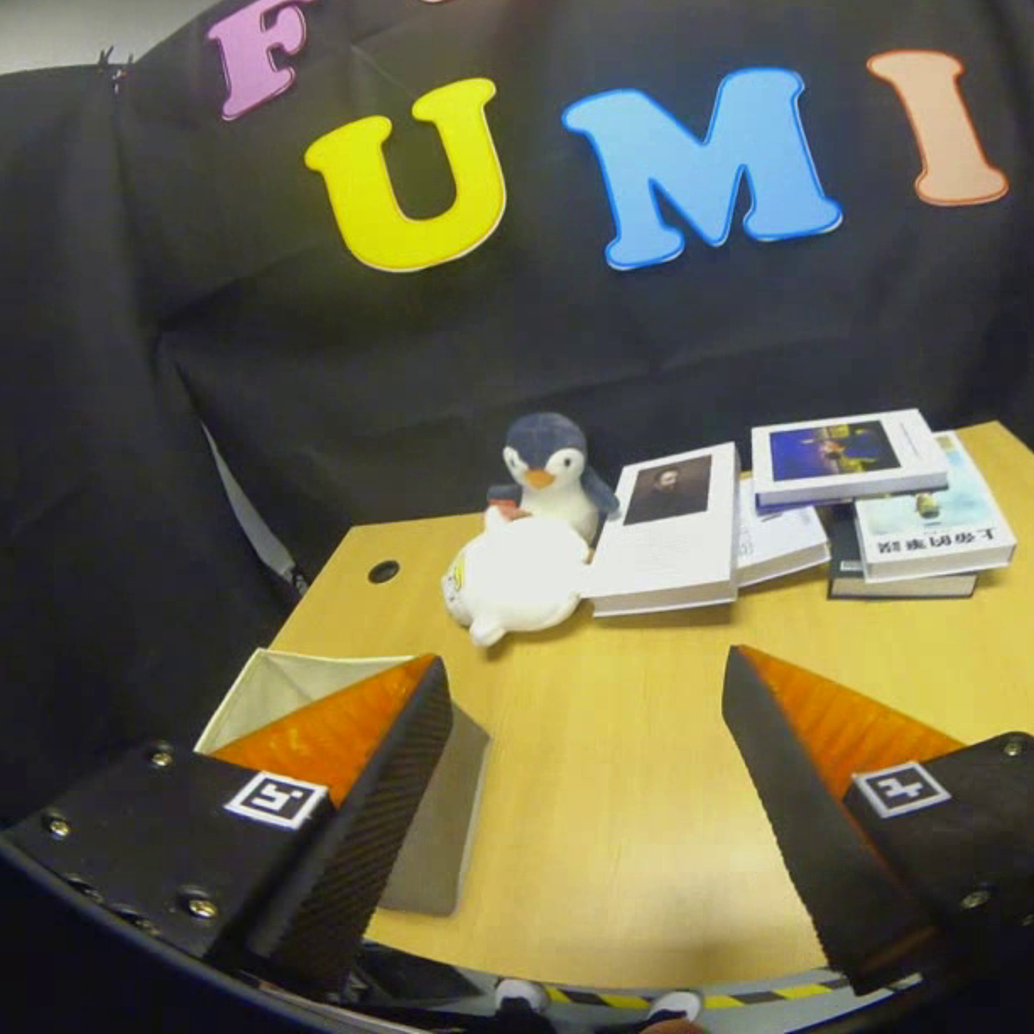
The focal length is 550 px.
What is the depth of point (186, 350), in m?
0.920
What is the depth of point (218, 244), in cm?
80.5
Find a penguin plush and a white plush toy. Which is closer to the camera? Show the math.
Penguin plush: pixel (556, 490), depth ≈ 69.0 cm
White plush toy: pixel (511, 583), depth ≈ 59.4 cm
Compare the depths: 59.4 < 69.0
Closer to the camera: white plush toy
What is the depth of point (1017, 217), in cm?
60.8
